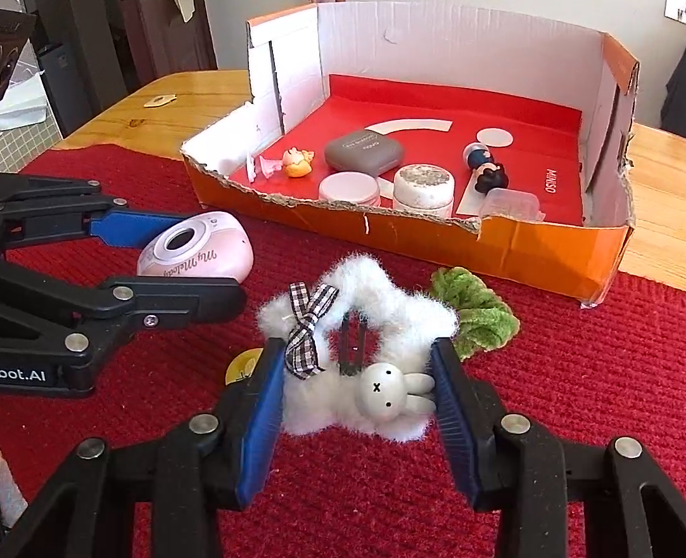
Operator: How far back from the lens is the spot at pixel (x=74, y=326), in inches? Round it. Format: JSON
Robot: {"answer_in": 4}
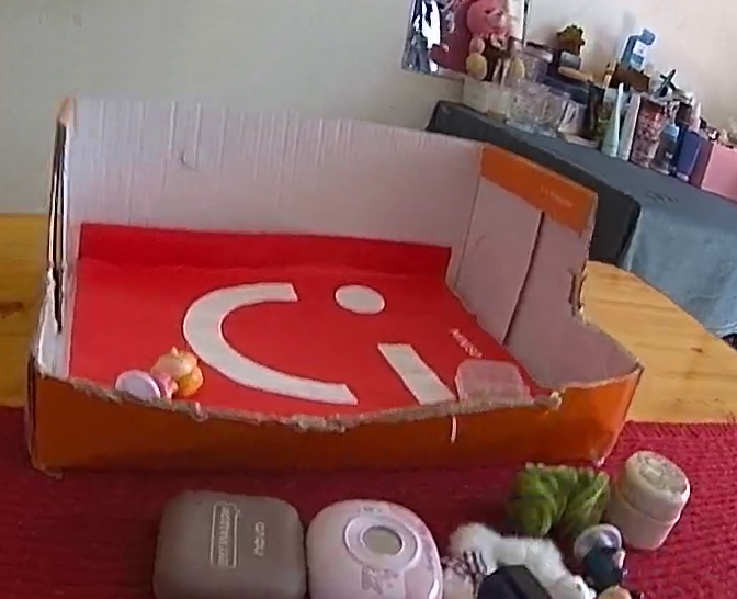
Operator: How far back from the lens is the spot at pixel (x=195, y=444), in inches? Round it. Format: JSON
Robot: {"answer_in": 9}
